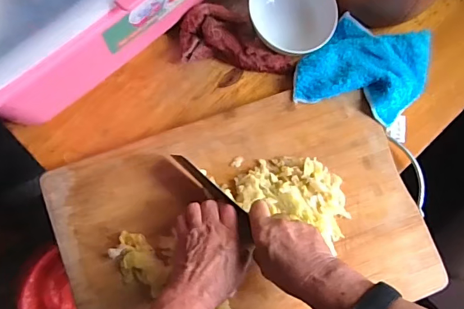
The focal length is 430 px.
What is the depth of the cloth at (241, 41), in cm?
57.5
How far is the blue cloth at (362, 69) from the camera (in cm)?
58.6
